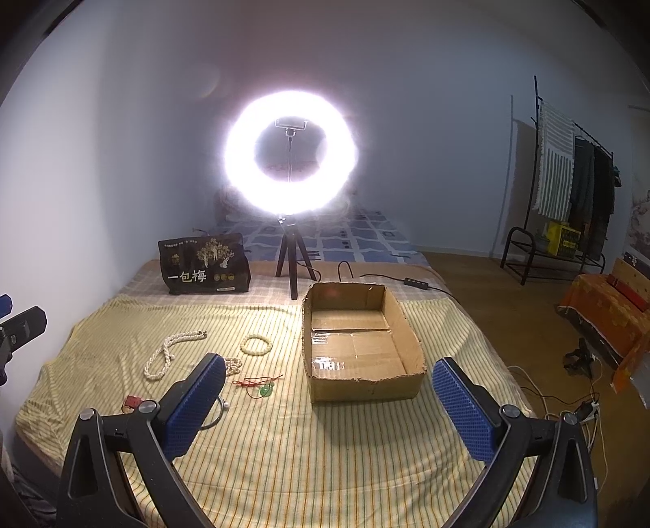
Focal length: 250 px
Let me check the distance from the surface at [131, 392] to the surface at [195, 280].
Options: 3 inches | 29 inches | 6 inches | 13 inches
Answer:
13 inches
Does the surface at [195, 280] lie farther from the camera than the surface at [131, 392]?
Options: Yes | No
Answer:
Yes
I'm wondering how far the surface at [516, 139] is from the surface at [209, 145].
Options: 148 inches | 94 inches | 233 inches
Answer:
94 inches
Depth estimate for the surface at [457, 358], please.
Options: 9 inches | 16 inches
Answer:
16 inches
Find the real distance, not the image one, between the surface at [523, 263] and the surface at [346, 90].
Options: 42 inches | 85 inches | 21 inches | 10 inches
Answer:
85 inches
Need to know the nearer one: the surface at [516, 139] or the surface at [523, 263].
Options: the surface at [516, 139] | the surface at [523, 263]
Answer:
the surface at [516, 139]
